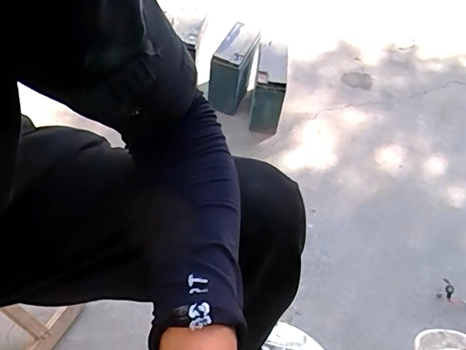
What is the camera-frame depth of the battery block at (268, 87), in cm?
112.8
